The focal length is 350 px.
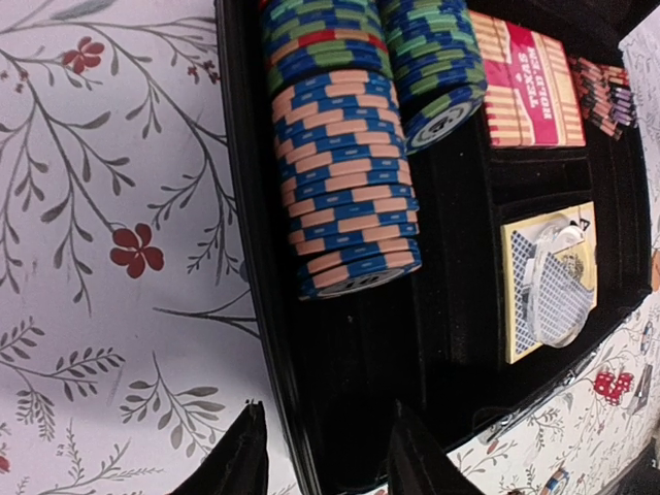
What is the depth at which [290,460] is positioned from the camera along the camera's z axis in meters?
0.128

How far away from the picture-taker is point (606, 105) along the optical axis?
155 mm

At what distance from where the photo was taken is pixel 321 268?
0.091 meters

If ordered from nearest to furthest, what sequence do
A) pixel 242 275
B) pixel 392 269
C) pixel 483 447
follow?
1. pixel 392 269
2. pixel 242 275
3. pixel 483 447

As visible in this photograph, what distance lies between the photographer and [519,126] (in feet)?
0.448

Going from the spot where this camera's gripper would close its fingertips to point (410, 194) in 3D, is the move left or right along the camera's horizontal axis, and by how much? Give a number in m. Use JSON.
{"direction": "right", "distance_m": 0.022}

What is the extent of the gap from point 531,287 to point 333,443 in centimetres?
10.8

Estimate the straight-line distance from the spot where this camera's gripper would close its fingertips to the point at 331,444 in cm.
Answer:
3.0

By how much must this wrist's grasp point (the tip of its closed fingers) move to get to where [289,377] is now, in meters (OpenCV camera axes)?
(-0.011, -0.013, 0.001)

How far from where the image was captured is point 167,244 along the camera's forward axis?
0.362 ft

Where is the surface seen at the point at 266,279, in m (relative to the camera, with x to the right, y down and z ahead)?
(-0.016, 0.010, 0.091)

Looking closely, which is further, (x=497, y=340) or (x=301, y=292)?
(x=497, y=340)

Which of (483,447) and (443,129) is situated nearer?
(443,129)

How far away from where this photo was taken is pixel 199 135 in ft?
0.371

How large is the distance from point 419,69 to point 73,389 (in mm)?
164

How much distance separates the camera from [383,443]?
0.376 feet

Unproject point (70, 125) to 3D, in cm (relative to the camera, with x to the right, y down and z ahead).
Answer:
(-8.9, -4.1, 9.5)

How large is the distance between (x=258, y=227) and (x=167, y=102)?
0.204 feet

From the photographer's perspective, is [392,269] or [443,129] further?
[443,129]

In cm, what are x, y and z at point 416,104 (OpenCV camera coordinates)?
(2.9, -4.4, 10.5)

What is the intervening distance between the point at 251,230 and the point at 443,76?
0.250 ft

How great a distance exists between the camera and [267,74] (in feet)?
0.301

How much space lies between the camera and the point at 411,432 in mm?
75

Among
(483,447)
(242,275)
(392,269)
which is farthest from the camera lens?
(483,447)

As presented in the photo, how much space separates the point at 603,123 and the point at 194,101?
21.8cm

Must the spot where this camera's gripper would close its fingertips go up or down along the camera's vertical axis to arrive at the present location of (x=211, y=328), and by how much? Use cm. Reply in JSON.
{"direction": "up", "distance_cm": 2.2}

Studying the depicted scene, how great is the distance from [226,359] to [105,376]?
1.81 inches
